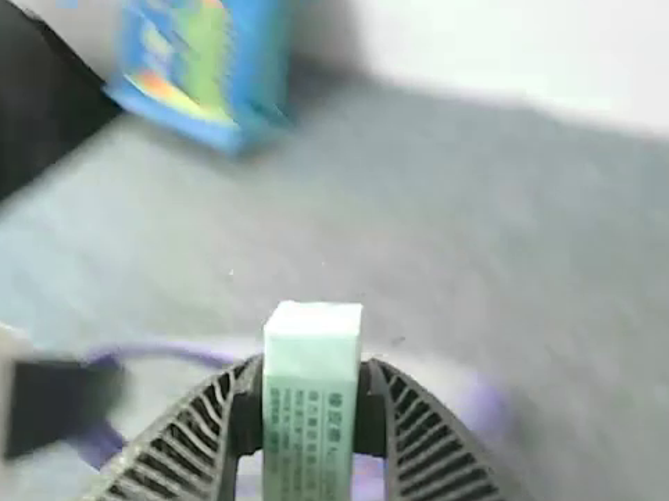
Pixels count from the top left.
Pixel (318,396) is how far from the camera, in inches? 4.7 in
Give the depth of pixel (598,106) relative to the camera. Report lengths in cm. 49.2 cm
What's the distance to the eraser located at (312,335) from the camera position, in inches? 4.6 in
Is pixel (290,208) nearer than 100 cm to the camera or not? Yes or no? Yes
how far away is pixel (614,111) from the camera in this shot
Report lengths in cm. 48.7 cm
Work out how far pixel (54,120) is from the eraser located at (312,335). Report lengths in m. 0.755 m
